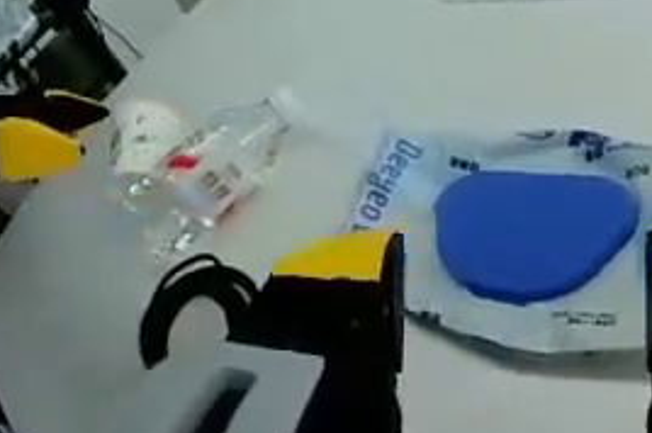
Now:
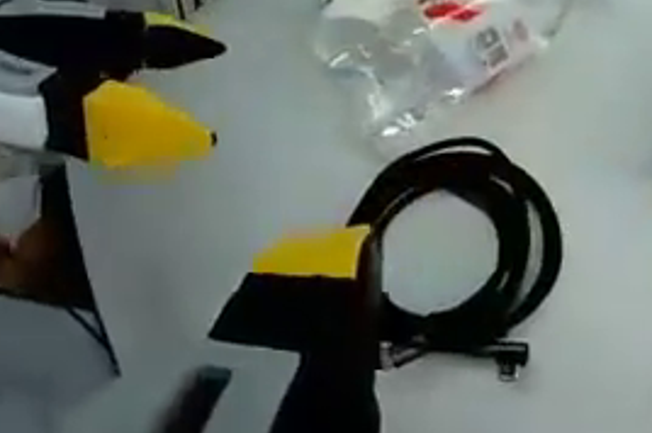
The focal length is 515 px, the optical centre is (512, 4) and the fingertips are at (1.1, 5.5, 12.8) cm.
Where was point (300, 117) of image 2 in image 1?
[107, 250]
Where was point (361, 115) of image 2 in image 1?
[144, 244]
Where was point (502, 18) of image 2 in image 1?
[217, 163]
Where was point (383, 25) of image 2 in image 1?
[151, 174]
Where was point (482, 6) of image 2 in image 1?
[200, 156]
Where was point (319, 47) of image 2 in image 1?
[113, 194]
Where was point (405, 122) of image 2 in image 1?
[170, 247]
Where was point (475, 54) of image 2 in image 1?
[205, 192]
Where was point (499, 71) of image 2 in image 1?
[232, 202]
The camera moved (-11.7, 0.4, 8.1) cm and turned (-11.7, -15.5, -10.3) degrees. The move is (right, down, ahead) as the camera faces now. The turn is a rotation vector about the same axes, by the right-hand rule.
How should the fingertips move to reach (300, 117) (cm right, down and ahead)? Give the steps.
In image 1: (107, 250)
Lens distortion: too large to triangulate
Depth by eye ≈ 32.2 cm
Right of the camera ≈ -14.4 cm
Down from the camera ≈ 7.8 cm
Offset = (right, down, depth) - fingertips = (-14.4, 7.8, 32.2) - (1.1, 5.5, 12.8) = (-15.5, 2.3, 19.4) cm
Is that point where the fingertips would close? no
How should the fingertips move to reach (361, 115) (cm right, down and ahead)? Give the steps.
In image 1: (144, 244)
Lens distortion: too large to triangulate
Depth by eye ≈ 27.9 cm
Right of the camera ≈ -8.6 cm
Down from the camera ≈ 6.4 cm
Offset = (right, down, depth) - fingertips = (-8.6, 6.4, 27.9) - (1.1, 5.5, 12.8) = (-9.7, 0.9, 15.1) cm
Is that point where the fingertips would close? no
